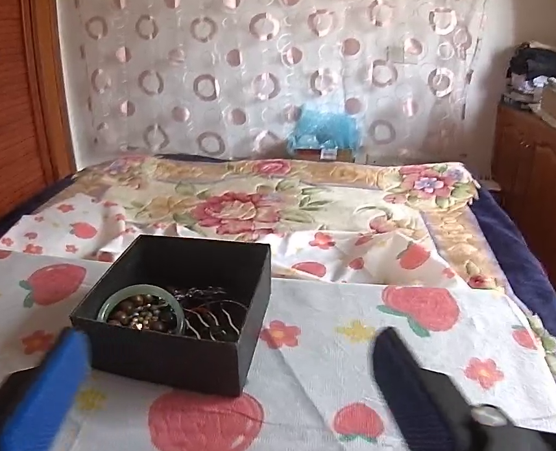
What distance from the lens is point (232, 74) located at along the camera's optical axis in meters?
2.00

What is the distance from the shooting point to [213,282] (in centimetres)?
35.8

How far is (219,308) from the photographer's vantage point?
33.8 cm

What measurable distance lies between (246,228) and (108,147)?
5.106 ft

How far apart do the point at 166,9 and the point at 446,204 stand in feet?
5.54

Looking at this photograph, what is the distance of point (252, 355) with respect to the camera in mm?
301

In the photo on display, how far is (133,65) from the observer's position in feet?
6.57

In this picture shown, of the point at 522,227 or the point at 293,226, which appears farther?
the point at 522,227

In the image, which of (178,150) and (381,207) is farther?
(178,150)

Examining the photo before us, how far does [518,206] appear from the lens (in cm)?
173.7

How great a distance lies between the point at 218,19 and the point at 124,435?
2.05 m

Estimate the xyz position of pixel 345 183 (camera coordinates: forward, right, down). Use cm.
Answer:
(133.9, 23.0, -14.1)

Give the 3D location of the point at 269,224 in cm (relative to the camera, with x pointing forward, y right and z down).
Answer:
(110.8, -2.3, -0.3)

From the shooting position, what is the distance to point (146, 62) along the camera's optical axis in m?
1.99

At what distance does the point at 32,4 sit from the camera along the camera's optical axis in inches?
40.87

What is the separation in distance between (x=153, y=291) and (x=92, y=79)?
218.1 centimetres

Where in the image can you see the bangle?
[141,293]

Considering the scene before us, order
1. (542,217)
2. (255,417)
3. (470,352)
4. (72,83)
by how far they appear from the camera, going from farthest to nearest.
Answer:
(72,83), (542,217), (470,352), (255,417)
